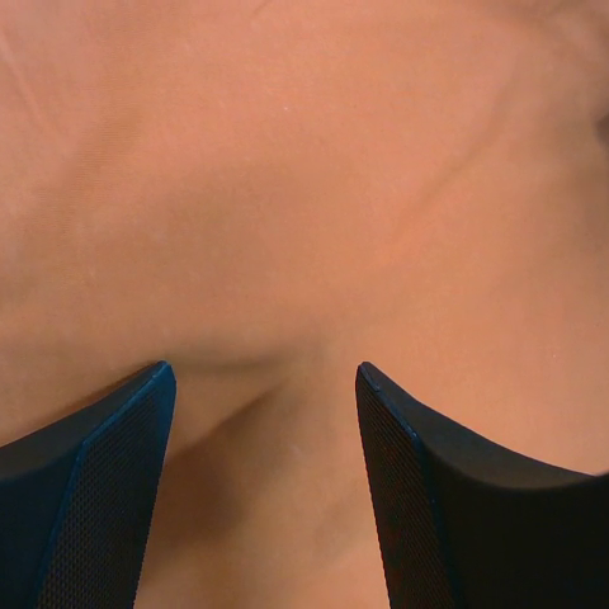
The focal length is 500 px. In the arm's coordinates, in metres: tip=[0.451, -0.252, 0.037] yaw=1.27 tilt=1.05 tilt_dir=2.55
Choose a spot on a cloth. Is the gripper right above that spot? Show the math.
Cloth: at (279, 203)
Going straight down, the gripper lands at: (241, 372)
Error right in the image ≈ 0.013 m
Error up in the image ≈ 0.059 m
Image right, in the arm's axes = (cos(yaw), sin(yaw)) = (cos(1.27), sin(1.27)) = (0.296, 0.955)
Image up, in the arm's axes = (-sin(yaw), cos(yaw)) = (-0.955, 0.296)
Move = error right × image right + error up × image up = 0.013 × (0.296, 0.955) + 0.059 × (-0.955, 0.296) = (-0.052, 0.030) m
Goal = tip + move = (0.451, -0.252) + (-0.052, 0.030) = (0.399, -0.222) m
Distance to move = √((-0.052)² + 0.030²) = 0.060 m
Lined up (within 0.02 m)? 0.060 ≥ 0.02, so no
